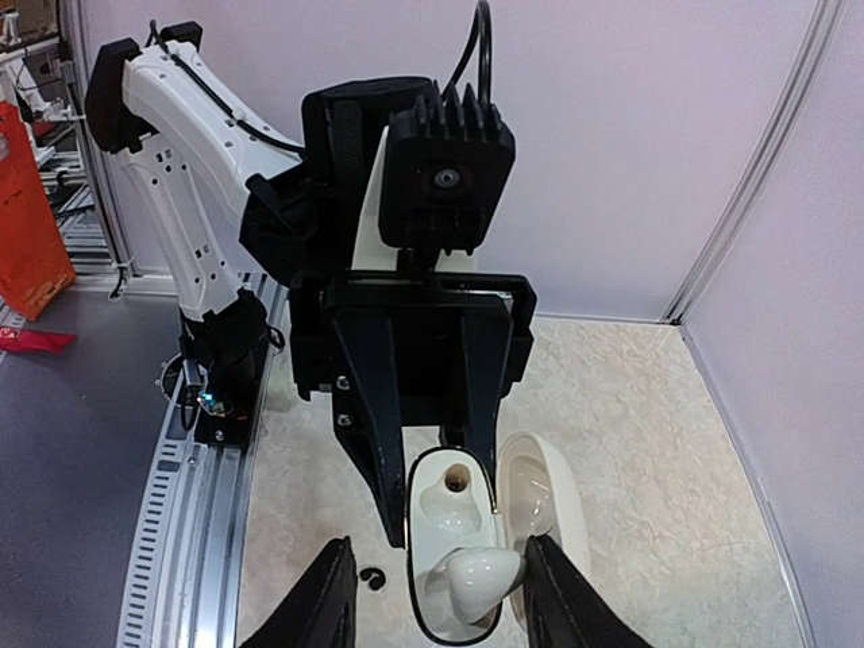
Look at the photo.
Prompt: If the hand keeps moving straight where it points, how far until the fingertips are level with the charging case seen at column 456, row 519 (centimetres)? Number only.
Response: 1.3

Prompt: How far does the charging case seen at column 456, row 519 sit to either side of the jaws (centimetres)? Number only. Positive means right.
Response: 0.4

